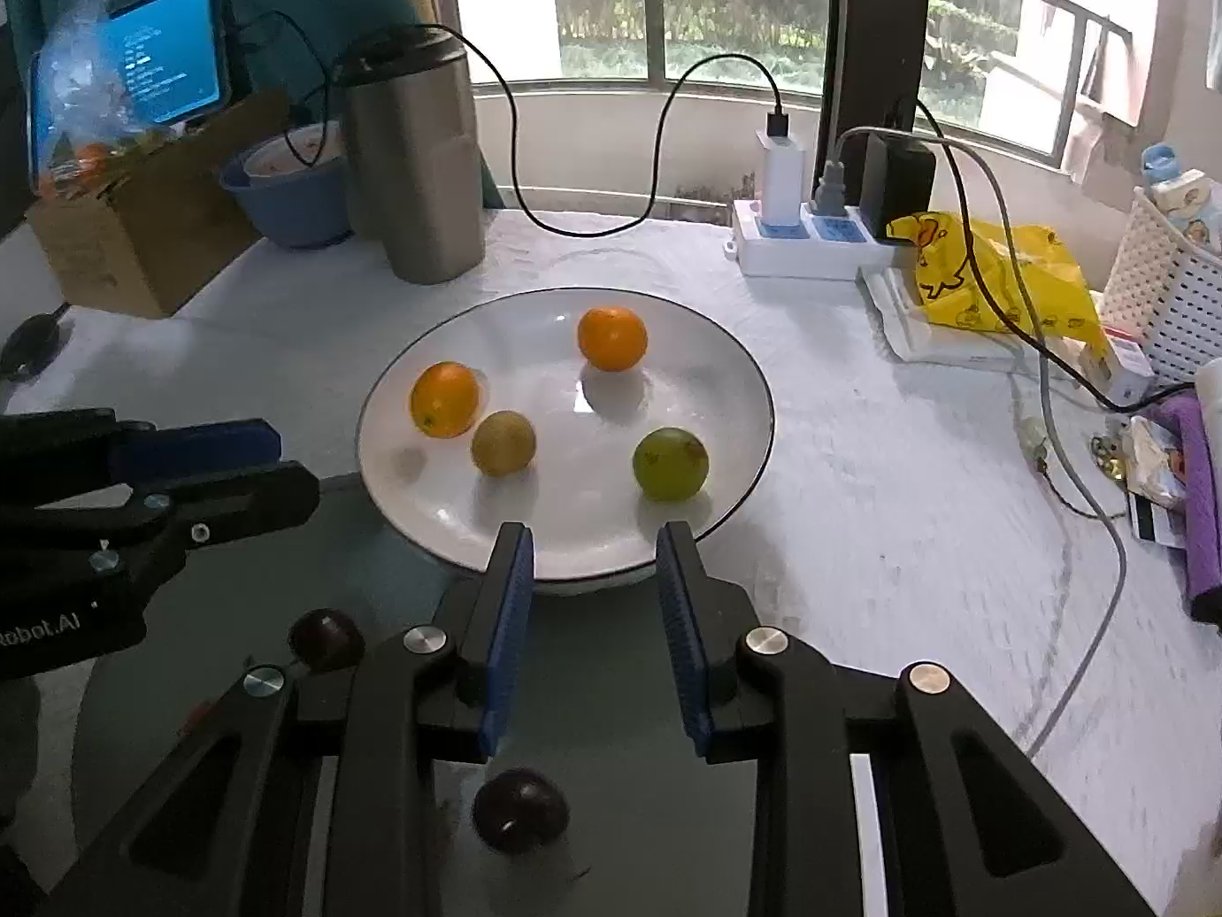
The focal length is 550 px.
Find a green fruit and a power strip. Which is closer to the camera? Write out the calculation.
Green fruit: pixel (671, 463), depth ≈ 19.9 cm
Power strip: pixel (805, 242), depth ≈ 32.7 cm
Depths: 19.9 < 32.7
Closer: green fruit
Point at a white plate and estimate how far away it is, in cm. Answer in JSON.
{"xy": [717, 357], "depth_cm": 25.4}
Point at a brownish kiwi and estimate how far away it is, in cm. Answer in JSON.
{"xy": [504, 443], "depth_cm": 21.7}
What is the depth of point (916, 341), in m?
0.26
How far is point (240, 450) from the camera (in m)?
0.15
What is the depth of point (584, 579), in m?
0.16
